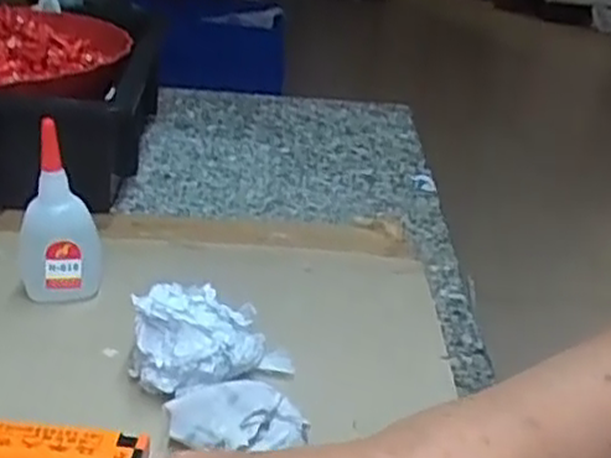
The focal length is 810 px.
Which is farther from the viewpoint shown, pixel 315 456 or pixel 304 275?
pixel 304 275

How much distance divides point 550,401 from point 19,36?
0.593m

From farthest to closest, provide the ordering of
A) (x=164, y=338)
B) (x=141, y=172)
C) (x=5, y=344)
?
(x=141, y=172) → (x=5, y=344) → (x=164, y=338)

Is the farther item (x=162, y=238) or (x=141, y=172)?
(x=141, y=172)

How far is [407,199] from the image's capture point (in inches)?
27.28

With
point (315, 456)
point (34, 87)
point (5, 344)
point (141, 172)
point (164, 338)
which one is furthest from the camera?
point (141, 172)

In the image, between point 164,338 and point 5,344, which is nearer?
point 164,338

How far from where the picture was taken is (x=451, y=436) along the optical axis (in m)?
0.265

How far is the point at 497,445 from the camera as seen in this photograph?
26.5cm

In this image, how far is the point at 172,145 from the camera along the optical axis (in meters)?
0.783

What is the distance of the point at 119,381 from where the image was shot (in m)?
0.432

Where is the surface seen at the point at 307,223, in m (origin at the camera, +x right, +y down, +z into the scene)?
(0.002, -0.004, 0.638)

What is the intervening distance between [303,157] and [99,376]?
14.90 inches

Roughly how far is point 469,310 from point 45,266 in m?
0.268

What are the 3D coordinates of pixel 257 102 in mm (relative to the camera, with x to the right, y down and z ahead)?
(-55, -145, 931)

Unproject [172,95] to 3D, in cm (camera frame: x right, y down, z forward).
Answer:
(-14.9, -15.0, 92.1)

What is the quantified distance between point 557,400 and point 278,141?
557 millimetres

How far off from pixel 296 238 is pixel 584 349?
311 mm

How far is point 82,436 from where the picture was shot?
14.65 inches

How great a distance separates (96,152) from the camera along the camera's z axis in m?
0.599

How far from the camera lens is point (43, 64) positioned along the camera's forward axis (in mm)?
661

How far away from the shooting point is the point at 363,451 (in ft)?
0.858

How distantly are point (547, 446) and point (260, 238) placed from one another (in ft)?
1.165
